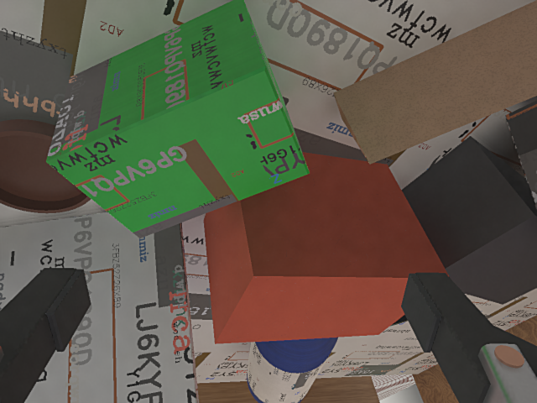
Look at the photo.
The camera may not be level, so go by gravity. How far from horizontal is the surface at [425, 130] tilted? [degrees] approx. 90 degrees
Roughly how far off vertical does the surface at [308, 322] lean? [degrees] approx. 90 degrees
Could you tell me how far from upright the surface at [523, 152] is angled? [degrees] approx. 0 degrees
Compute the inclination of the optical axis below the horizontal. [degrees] approx. 39 degrees
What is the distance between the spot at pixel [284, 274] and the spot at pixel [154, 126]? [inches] approx. 3 inches
